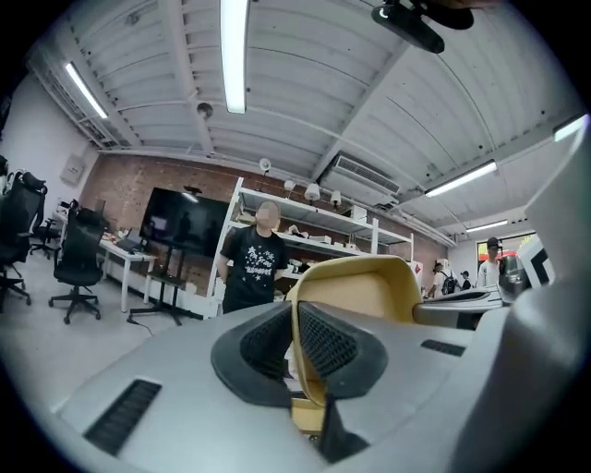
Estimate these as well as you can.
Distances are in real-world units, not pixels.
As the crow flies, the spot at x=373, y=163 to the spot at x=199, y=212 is 8 feet.
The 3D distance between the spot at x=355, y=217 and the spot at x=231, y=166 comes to 7 feet.
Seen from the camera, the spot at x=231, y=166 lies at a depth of 7 feet.
